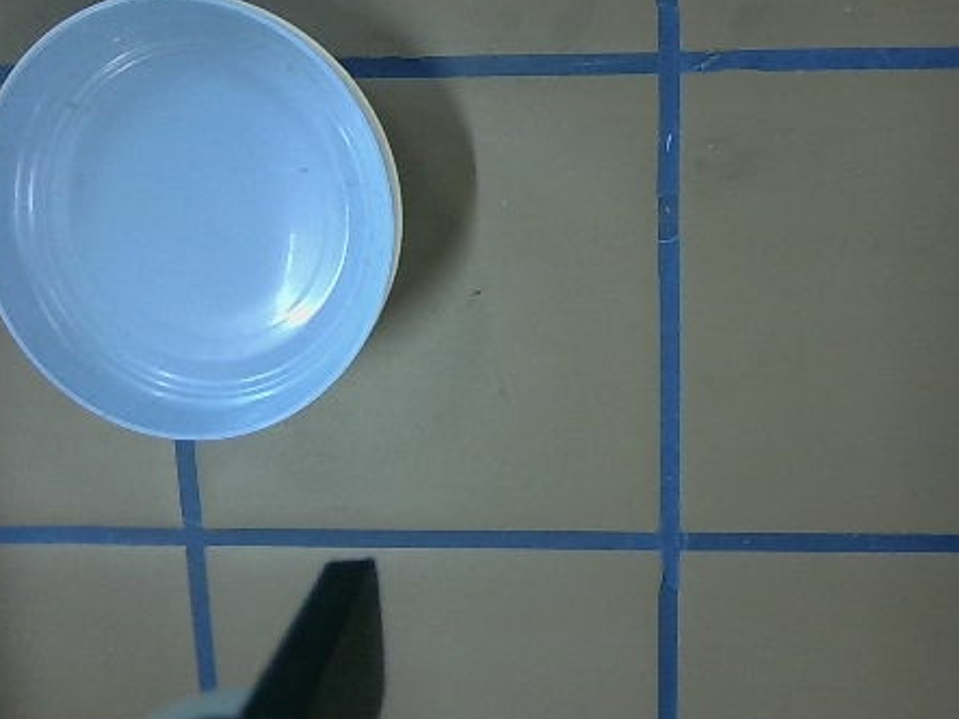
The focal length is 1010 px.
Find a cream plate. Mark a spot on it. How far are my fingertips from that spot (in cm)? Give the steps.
Where the fingertips would meet: pixel (681, 580), depth ≈ 16.0 cm
Cream plate: pixel (392, 245), depth ≈ 44.6 cm
Ahead = object depth - fingertip depth = 44.6 - 16.0 = 28.6 cm
Right of the fingertips ≈ -10.6 cm
Down from the fingertips ≈ -4.6 cm
Total distance = sqrt(ahead^2 + right^2 + down^2) = sqrt(28.6^2 + (-10.6)^2 + (-4.6)^2) = 30.8 cm
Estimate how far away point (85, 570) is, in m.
0.52
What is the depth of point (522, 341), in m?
0.49
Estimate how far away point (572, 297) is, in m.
0.49
